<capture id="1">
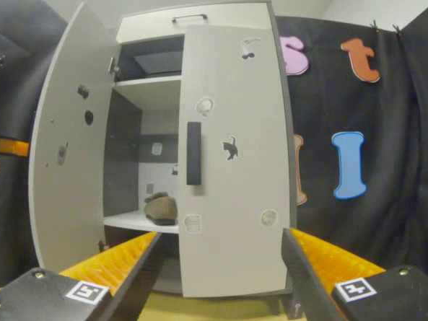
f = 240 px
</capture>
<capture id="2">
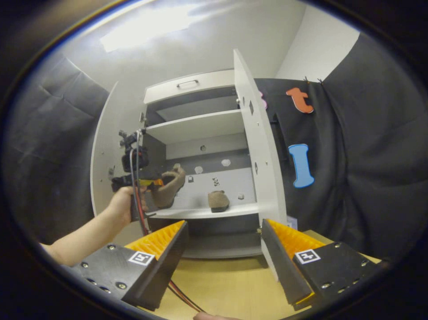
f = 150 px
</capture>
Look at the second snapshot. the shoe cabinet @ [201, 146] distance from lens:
33 in
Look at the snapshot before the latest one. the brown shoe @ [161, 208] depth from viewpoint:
23 in
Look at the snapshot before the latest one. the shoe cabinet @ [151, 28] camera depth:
24 in
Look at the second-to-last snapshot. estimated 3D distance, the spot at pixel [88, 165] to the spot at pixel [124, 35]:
19 in
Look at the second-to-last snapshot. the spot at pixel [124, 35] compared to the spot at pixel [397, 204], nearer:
the spot at pixel [124, 35]
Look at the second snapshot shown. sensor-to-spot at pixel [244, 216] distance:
28 in
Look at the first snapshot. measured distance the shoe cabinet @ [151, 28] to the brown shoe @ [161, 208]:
25 in
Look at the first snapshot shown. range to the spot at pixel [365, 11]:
42 in
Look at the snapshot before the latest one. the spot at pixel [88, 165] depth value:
20 in
